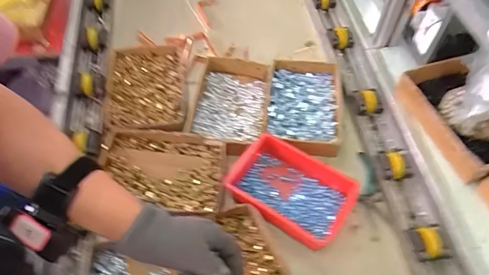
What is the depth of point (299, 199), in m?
0.65
